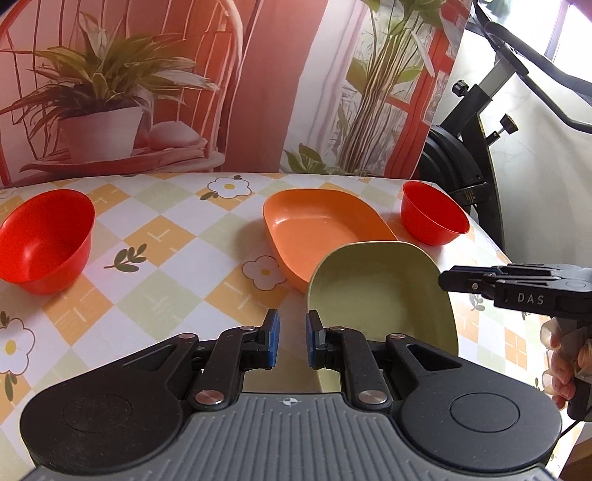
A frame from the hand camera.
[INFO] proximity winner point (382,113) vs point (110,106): Point (110,106)
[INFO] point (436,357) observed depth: 7.7 centimetres
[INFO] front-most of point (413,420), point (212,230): Point (413,420)
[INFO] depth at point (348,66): 42.9 centimetres
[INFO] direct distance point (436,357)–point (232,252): 22.8 centimetres
